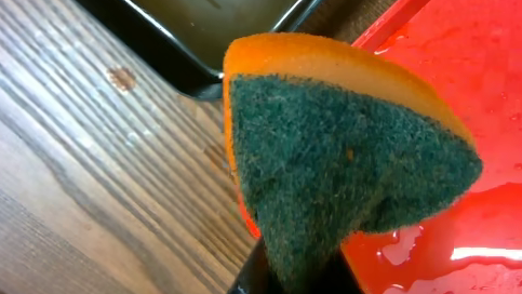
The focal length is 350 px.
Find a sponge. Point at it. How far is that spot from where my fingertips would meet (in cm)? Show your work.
Where the fingertips would meet: pixel (295, 245), depth ≈ 9.5 cm
Sponge: pixel (343, 151), depth ≈ 6.9 cm
Forward = object depth − fingertip depth = 6.9 − 9.5 = -2.6 cm
Right of the fingertips ≈ 1.0 cm
Down from the fingertips ≈ -2.8 cm
Distance = √(forward² + right² + down²) = √((-2.6)² + 1.0² + (-2.8)²) = 3.9 cm
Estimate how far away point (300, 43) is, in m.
0.08
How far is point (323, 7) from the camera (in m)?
0.19
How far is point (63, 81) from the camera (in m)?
0.20
